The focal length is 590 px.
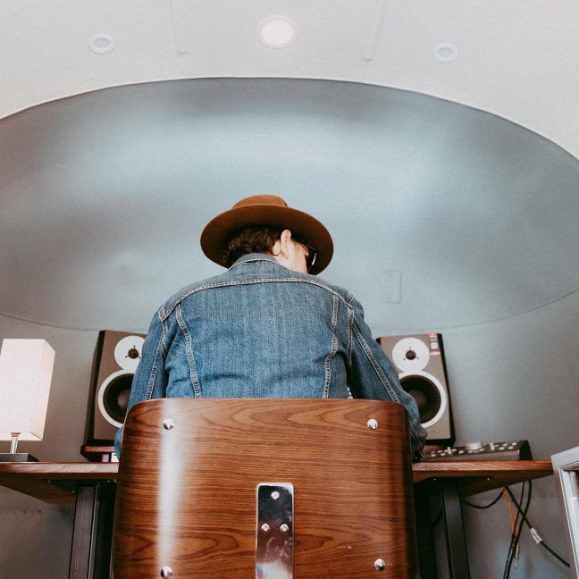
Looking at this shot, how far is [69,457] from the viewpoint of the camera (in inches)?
100

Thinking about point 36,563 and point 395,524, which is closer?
point 395,524

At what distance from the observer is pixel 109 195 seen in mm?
2522

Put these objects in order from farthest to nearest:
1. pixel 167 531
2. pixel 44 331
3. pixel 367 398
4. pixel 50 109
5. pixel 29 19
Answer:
pixel 44 331 → pixel 50 109 → pixel 29 19 → pixel 367 398 → pixel 167 531

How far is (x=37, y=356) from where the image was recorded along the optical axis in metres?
1.94

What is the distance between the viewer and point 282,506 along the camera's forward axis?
762mm

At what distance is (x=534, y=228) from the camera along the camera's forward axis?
249 centimetres

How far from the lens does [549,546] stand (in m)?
2.31

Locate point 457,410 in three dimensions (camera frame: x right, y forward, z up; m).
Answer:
(0.77, 2.70, -0.55)

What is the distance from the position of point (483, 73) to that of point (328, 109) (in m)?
0.58

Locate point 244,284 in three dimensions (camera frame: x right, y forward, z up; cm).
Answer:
(-8, 106, 1)

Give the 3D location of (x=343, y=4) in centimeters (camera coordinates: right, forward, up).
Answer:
(17, 189, 91)

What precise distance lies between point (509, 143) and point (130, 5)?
4.77 ft

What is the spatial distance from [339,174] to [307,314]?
1.58 metres

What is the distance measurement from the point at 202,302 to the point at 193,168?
1541 millimetres

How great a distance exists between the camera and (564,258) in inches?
96.4

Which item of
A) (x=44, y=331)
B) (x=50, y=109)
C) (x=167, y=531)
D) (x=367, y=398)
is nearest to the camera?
(x=167, y=531)

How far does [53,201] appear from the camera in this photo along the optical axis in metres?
2.46

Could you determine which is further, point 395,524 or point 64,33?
point 64,33

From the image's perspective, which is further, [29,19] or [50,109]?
[50,109]

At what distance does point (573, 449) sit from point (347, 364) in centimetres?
65

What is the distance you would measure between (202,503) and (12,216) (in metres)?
2.04

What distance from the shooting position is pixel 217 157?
8.03ft
